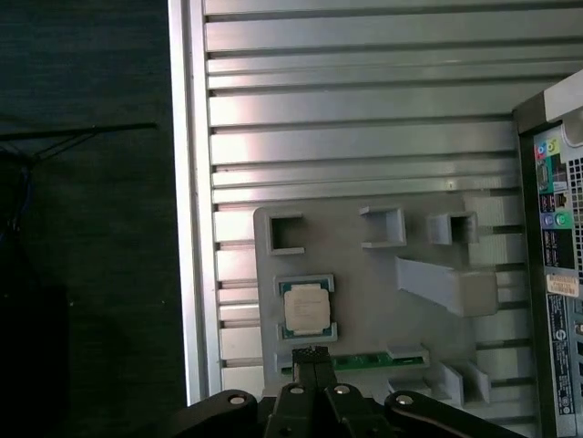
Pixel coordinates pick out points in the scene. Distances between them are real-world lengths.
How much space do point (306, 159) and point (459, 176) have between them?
0.163m

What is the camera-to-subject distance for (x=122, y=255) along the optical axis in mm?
1210

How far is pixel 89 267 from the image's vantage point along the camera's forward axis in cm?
120.5

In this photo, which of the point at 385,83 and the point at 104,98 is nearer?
the point at 385,83

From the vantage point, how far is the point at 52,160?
4.021 ft

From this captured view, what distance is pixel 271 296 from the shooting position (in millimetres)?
363

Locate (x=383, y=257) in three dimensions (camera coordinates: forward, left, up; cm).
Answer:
(36.8, -9.5, -3.6)

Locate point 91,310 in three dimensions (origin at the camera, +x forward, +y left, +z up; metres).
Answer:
(1.196, 0.661, -0.293)

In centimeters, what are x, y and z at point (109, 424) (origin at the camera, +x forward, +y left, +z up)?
(118.6, 59.7, -66.9)

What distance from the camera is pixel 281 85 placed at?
379mm

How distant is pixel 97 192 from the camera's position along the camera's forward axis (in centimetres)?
122.2

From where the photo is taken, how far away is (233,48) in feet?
1.243

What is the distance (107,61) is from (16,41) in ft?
1.054

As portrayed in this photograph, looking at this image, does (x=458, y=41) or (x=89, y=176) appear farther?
(x=89, y=176)

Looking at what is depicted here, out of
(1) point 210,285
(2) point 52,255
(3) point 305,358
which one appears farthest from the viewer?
(2) point 52,255

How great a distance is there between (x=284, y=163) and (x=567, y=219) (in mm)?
270

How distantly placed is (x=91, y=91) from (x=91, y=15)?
0.895 feet

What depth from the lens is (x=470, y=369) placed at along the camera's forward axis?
350 mm

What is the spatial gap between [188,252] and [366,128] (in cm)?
22.5

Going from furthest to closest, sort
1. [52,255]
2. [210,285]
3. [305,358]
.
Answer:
[52,255]
[210,285]
[305,358]

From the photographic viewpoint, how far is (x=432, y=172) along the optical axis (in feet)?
1.239

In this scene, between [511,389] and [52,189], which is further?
[52,189]

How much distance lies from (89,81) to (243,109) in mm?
1137
